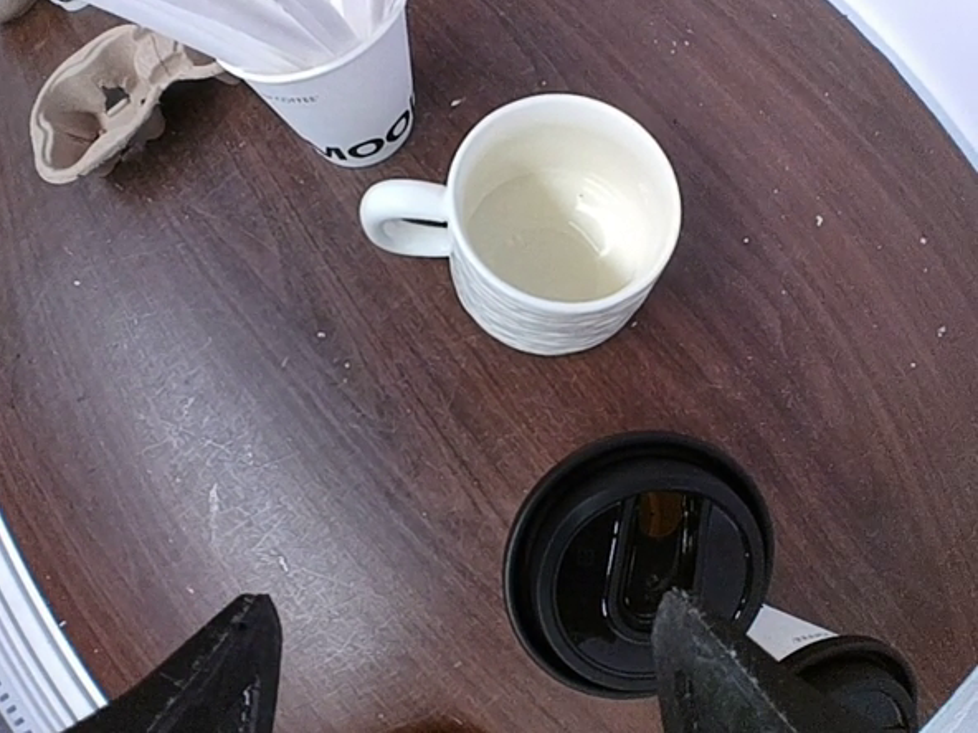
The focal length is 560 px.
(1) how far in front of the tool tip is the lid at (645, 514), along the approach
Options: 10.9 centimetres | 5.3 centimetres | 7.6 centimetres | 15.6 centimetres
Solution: 5.3 centimetres
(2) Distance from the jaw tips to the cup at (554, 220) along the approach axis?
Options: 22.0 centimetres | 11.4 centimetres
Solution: 22.0 centimetres
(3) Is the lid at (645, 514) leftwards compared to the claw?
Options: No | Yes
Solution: No
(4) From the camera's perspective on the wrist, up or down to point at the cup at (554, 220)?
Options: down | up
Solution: up
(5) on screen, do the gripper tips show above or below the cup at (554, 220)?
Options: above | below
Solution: below
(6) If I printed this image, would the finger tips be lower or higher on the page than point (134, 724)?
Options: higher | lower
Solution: higher
